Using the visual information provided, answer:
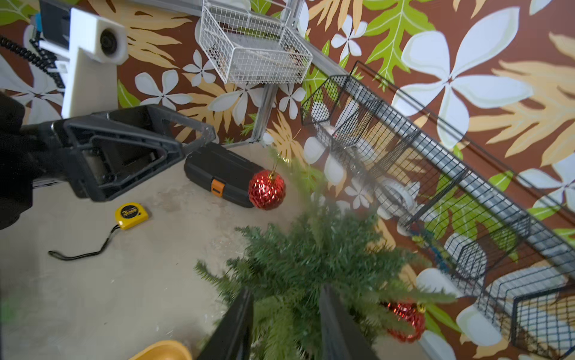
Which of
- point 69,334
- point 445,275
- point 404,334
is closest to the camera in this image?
point 404,334

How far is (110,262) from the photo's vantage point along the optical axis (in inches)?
17.13

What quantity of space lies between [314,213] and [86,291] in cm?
47.5

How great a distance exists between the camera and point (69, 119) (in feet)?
0.514

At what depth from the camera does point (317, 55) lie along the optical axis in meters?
0.579

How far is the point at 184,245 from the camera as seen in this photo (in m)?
0.507

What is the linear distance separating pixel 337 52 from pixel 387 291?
556mm

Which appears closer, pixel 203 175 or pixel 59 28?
pixel 59 28

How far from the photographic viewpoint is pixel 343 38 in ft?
1.758

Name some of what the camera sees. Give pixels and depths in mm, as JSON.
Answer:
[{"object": "yellow tape measure", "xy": [130, 214], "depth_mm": 487}, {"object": "black case", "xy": [224, 174], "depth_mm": 608}]

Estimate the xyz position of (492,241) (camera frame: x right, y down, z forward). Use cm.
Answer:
(42.7, 12.0, 41.6)

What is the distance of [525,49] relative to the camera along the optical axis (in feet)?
1.064

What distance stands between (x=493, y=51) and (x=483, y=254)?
14.74 inches

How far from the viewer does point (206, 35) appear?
48.1 centimetres

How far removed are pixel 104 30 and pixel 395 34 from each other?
519mm

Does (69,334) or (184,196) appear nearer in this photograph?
(69,334)

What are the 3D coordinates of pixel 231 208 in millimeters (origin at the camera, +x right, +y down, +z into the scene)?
(-167, 82, 621)

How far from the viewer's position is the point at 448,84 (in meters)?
0.404
